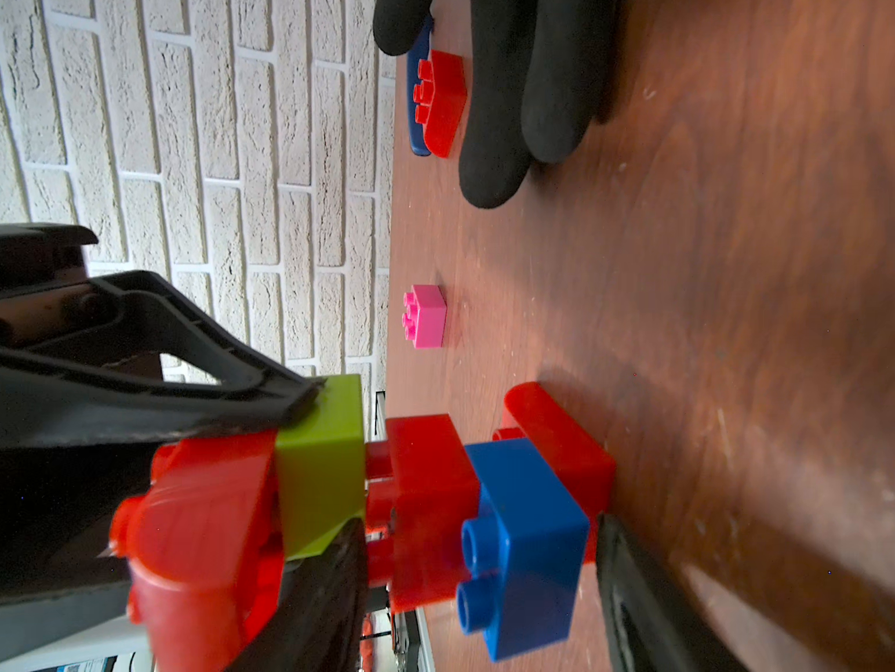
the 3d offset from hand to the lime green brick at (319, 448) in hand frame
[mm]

41 millimetres to the left, 20 millimetres up and 8 millimetres forward

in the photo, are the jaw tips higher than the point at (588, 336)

no

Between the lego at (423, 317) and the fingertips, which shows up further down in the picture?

the fingertips

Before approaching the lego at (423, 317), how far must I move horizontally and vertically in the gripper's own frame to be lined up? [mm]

43 millimetres to the left and 25 millimetres down

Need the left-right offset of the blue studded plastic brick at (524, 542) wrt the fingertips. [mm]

7 millimetres to the right

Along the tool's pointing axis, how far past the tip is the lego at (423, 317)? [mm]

approx. 164 millimetres

